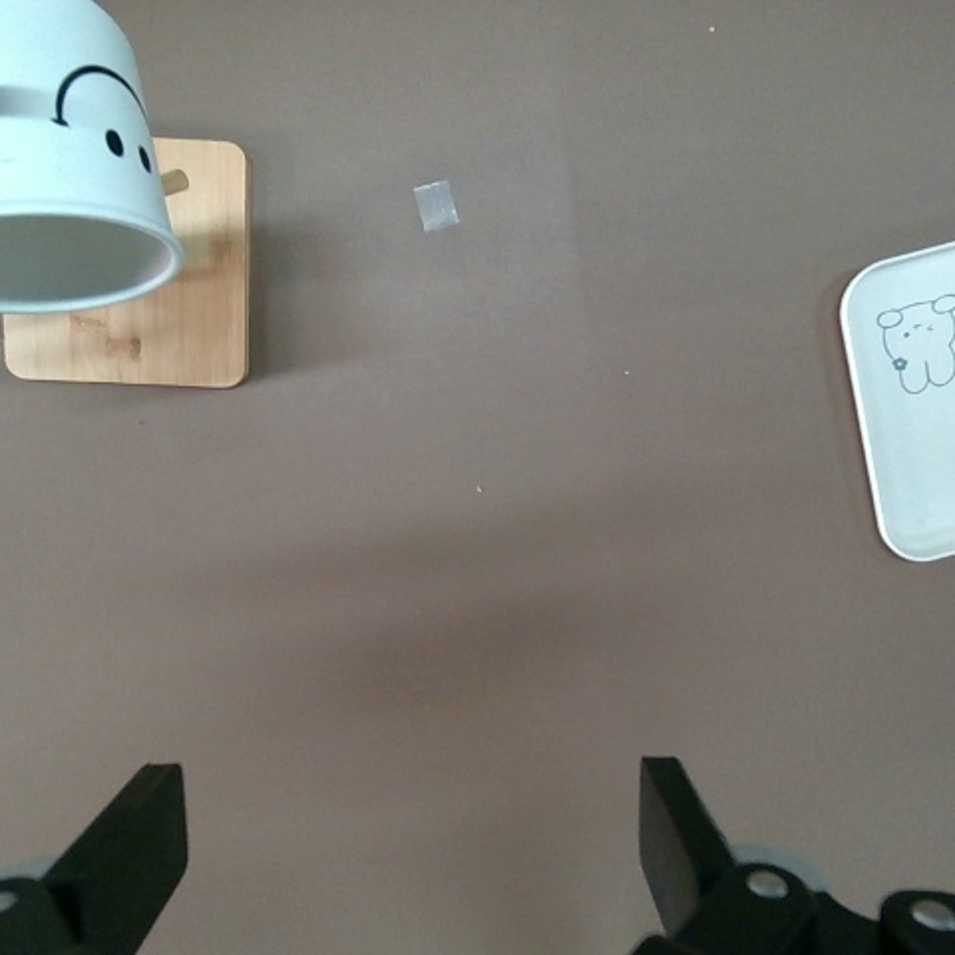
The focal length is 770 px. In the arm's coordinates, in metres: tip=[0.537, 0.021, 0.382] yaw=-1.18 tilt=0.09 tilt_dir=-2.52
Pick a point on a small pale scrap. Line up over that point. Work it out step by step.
Small pale scrap: pixel (434, 199)
Spot straight below the gripper: (440, 481)
Error right in the image ≈ 0.001 m
Error up in the image ≈ 0.192 m
Image right, in the arm's axes = (cos(yaw), sin(yaw)) = (cos(-1.18), sin(-1.18)) = (0.381, -0.925)
Image up, in the arm's axes = (-sin(yaw), cos(yaw)) = (0.925, 0.381)
Move = error right · image right + error up · image up = 0.001 · (0.381, -0.925) + 0.192 · (0.925, 0.381) = (0.178, 0.072) m
Target = tip + move = (0.537, 0.021) + (0.178, 0.072) = (0.715, 0.093) m
Length of the move = √(0.178² + 0.072²) = 0.192 m
Lined up before the move (within 0.02 m)? 0.192 ≥ 0.02, so no
